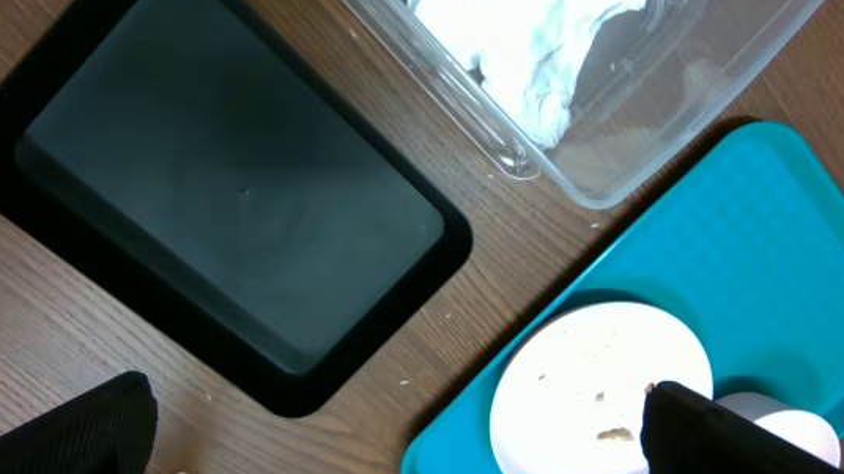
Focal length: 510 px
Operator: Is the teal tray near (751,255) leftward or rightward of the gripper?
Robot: Going by the photo, right.
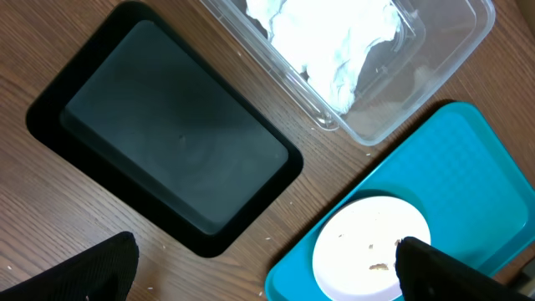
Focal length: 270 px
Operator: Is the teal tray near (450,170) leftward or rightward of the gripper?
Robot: Going by the photo, right.
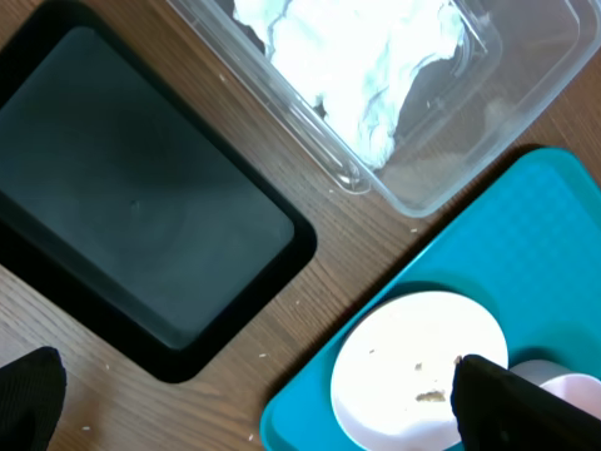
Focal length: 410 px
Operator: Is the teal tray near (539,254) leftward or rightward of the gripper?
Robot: Going by the photo, right.
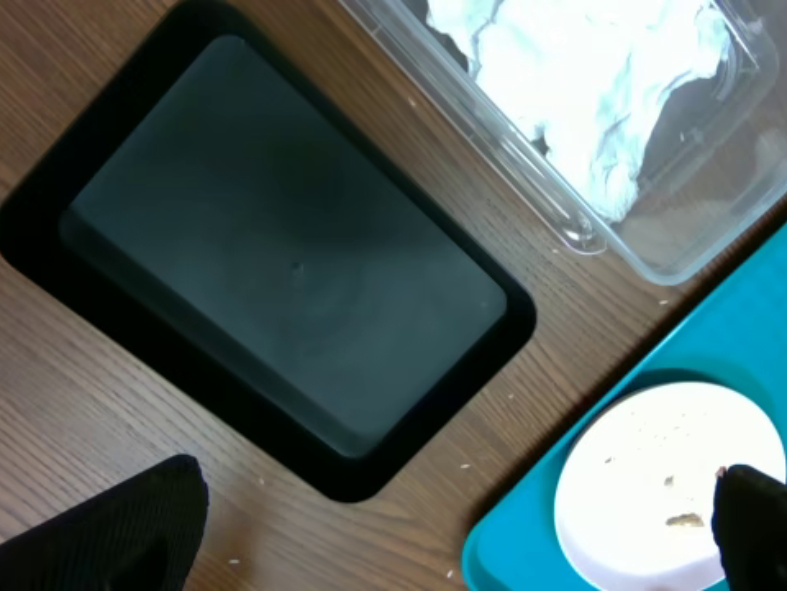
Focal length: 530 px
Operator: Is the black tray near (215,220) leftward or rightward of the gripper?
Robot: Going by the photo, left.
